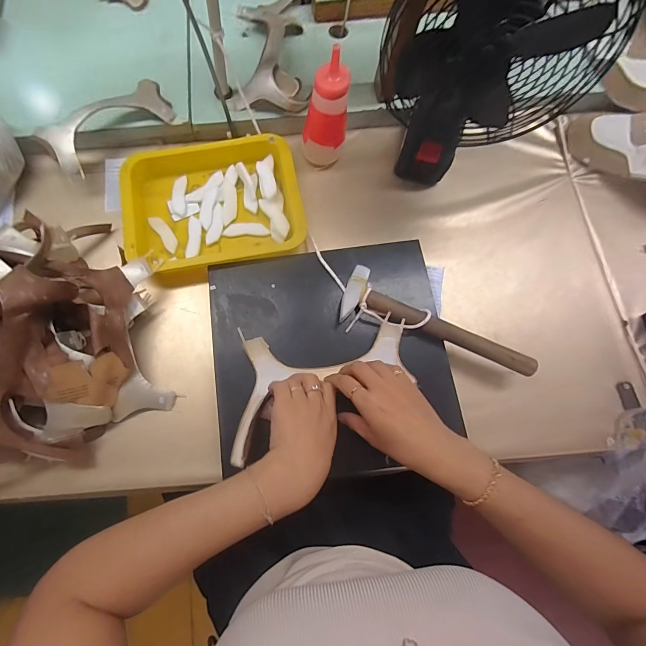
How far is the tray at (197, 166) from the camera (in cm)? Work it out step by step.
Edges: (121, 218), (299, 190)
Actual size ≈ 27.3 cm
Size in pixels = √((299 − 121)² + (218 − 190)²) = 180 px
Focal length ≈ 330 px
Depth = focal length × actual size / size in pixels = 330 × 27.3 / 180 = 50.0 cm
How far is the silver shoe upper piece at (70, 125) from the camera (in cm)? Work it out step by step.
Edges: (54, 157), (160, 92)
Actual size ≈ 18.8 cm
Size in pixels = √((160 − 54)² + (157 − 92)²) = 124 px
Depth = focal length × actual size / size in pixels = 330 × 18.8 / 124 = 50.0 cm
